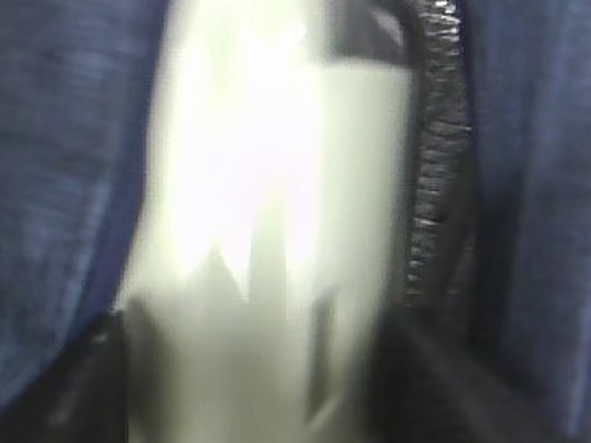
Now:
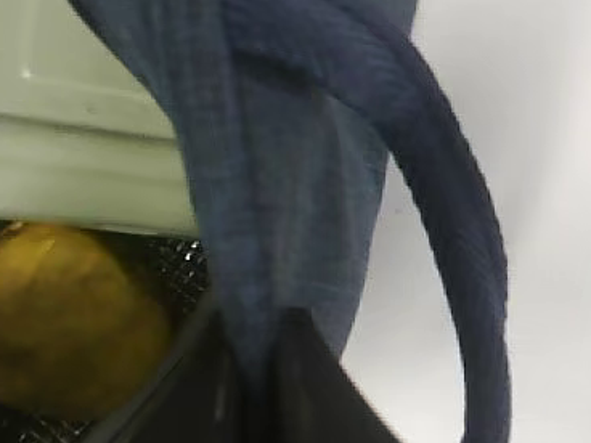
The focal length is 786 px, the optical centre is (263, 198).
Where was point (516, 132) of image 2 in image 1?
out of view
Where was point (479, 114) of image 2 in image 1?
out of view
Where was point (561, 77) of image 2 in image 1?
out of view
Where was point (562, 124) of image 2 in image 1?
out of view
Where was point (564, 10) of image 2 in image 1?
out of view
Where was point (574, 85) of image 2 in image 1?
out of view
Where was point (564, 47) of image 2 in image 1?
out of view
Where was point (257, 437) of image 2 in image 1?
on the gripper
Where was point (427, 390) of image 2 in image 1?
out of view
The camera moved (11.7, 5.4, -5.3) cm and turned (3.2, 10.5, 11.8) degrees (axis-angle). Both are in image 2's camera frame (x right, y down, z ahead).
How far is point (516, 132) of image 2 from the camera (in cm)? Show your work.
Match in image 1: out of view, so can't triangulate
Depth ≈ 30.9 cm
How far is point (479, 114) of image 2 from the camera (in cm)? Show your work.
Match in image 1: out of view, so can't triangulate
Depth ≈ 31.2 cm
